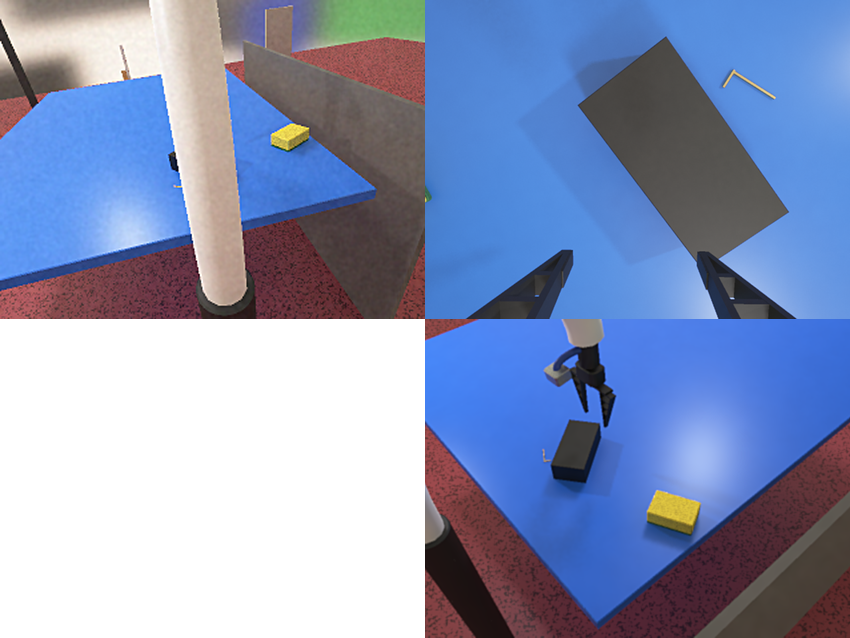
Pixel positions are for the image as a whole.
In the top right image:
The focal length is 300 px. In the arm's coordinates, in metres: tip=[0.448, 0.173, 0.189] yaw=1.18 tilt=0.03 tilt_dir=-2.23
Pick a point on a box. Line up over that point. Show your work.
Box: pixel (682, 153)
Spot straight below the gripper: (639, 194)
Gap right in the image ≈ 0.031 m
Gap up in the image ≈ 0.044 m
Image right, in the arm's axes = (cos(yaw), sin(yaw)) = (cos(1.18), sin(1.18)) = (0.381, 0.925)
Image up, in the arm's axes = (-sin(yaw), cos(yaw)) = (-0.925, 0.381)
Move = gap right × image right + gap up × image up = 0.031 × (0.381, 0.925) + 0.044 × (-0.925, 0.381) = (-0.029, 0.045) m
New position = tip + move = (0.448, 0.173) + (-0.029, 0.045) = (0.419, 0.218) m
Distance to move = √((-0.029)² + 0.045²) = 0.054 m
Lined up before moving (within 0.02 m)? 0.054 ≥ 0.02, so no
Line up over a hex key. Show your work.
Hex key: pixel (748, 81)
Spot straight below the gripper: (639, 194)
Gap right in the image ≈ 0.088 m
Gap up in the image ≈ 0.098 m
Image right, in the arm's axes = (cos(yaw), sin(yaw)) = (cos(1.18), sin(1.18)) = (0.381, 0.925)
Image up, in the arm's axes = (-sin(yaw), cos(yaw)) = (-0.925, 0.381)
Move = gap right × image right + gap up × image up = 0.088 × (0.381, 0.925) + 0.098 × (-0.925, 0.381) = (-0.057, 0.119) m
New position = tip + move = (0.448, 0.173) + (-0.057, 0.119) = (0.391, 0.292) m
Distance to move = √((-0.057)² + 0.119²) = 0.132 m
Lined up before moving (within 0.02 m)? 0.132 ≥ 0.02, so no
